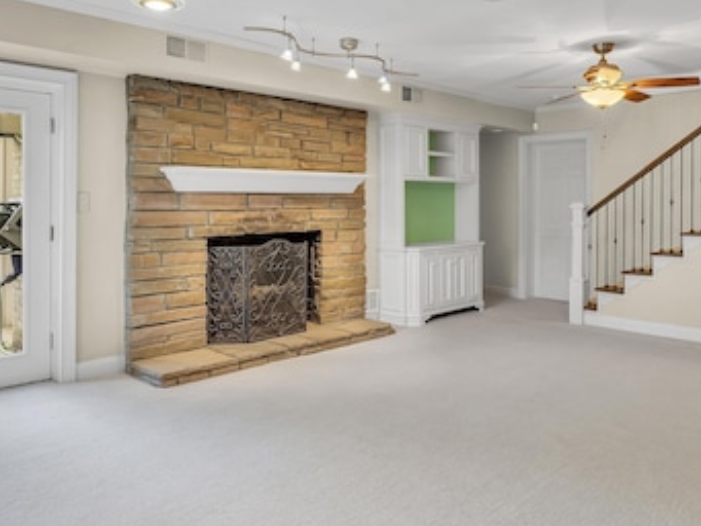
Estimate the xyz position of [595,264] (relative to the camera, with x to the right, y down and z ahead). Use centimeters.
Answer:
(291, 0, 756)

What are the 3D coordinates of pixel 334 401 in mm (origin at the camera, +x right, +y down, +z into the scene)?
(-102, 884, 4267)

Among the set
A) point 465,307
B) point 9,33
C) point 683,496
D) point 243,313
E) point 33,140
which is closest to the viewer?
point 683,496

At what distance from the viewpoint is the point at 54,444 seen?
3.59 m

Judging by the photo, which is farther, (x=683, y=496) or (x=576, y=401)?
(x=576, y=401)

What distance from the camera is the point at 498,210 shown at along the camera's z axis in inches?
347

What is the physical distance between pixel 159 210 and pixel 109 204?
0.36 m

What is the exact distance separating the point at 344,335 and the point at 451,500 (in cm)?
303

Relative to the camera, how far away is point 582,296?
682 centimetres

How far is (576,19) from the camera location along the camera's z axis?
4103 millimetres

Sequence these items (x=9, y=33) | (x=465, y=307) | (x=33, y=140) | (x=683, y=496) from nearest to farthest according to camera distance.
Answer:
(x=683, y=496)
(x=9, y=33)
(x=33, y=140)
(x=465, y=307)

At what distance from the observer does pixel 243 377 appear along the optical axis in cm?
486

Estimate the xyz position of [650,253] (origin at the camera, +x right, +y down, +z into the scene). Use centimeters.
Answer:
(328, -11, 692)

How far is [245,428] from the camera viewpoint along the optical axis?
380cm

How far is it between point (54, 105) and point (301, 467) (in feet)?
10.1

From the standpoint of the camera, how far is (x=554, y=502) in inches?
114

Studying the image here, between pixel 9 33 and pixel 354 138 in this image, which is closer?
pixel 9 33

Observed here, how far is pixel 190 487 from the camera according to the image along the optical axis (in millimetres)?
3066

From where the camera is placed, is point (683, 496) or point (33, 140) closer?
point (683, 496)

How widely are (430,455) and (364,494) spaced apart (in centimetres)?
54

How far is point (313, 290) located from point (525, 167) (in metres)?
3.71

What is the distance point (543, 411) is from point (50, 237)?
3569mm

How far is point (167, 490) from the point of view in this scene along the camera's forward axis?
305 centimetres
